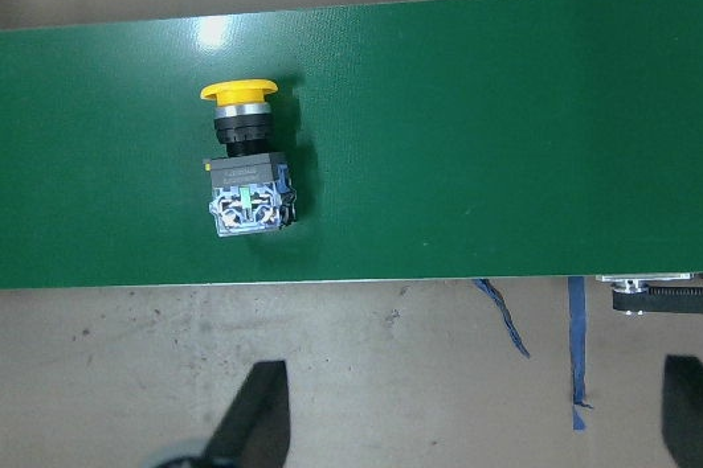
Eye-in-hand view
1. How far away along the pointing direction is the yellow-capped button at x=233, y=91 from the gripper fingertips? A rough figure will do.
roughly 0.17 metres
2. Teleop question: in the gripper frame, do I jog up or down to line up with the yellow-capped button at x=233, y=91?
up
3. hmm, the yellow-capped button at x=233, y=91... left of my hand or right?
left
